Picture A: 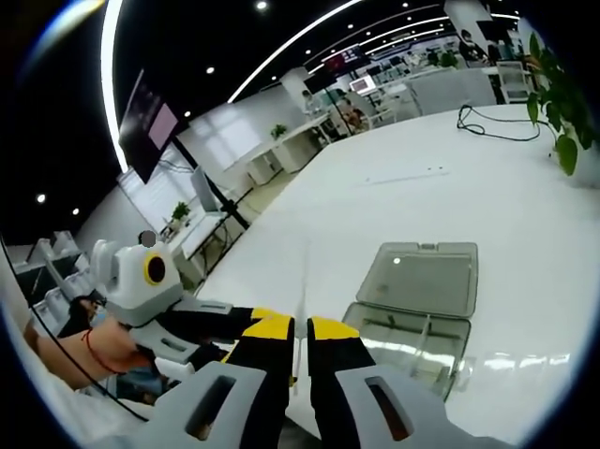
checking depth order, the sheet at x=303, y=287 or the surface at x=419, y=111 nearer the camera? the sheet at x=303, y=287
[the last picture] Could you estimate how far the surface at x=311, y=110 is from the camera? 3.63 m
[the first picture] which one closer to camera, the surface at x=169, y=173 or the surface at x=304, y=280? the surface at x=304, y=280
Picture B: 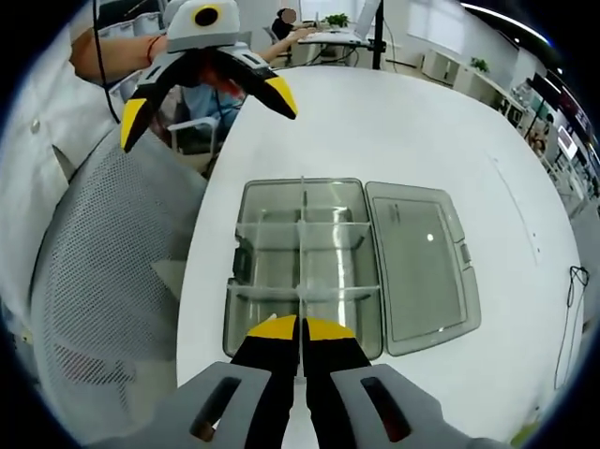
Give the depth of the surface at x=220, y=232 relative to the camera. 0.22 m
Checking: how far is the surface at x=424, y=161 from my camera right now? 0.26 m
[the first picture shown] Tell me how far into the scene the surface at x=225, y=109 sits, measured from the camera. 4.66 m
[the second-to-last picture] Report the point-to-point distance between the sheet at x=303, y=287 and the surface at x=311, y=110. 4.17 m
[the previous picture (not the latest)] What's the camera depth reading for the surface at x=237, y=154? 4.95 m
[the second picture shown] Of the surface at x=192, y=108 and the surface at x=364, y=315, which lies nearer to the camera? the surface at x=364, y=315
